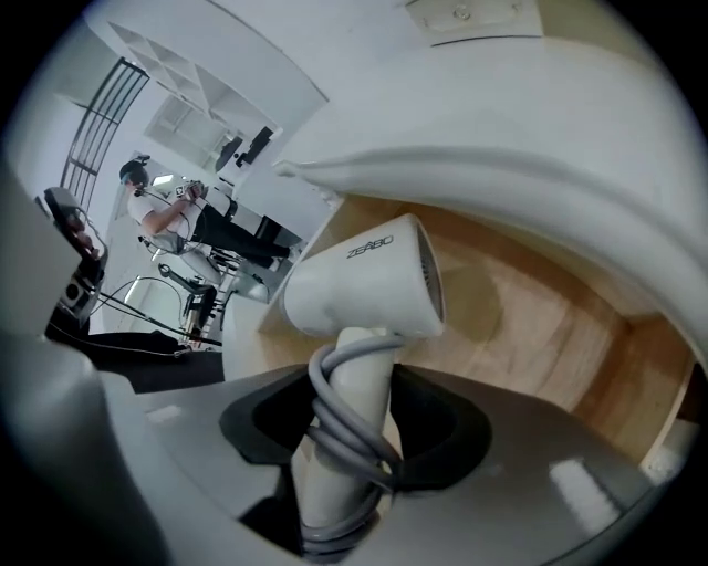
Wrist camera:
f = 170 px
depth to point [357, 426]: 6.4 cm
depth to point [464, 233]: 15.4 cm
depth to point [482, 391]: 5.2 cm
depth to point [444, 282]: 15.5 cm
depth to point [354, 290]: 8.3 cm
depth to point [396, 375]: 8.3 cm
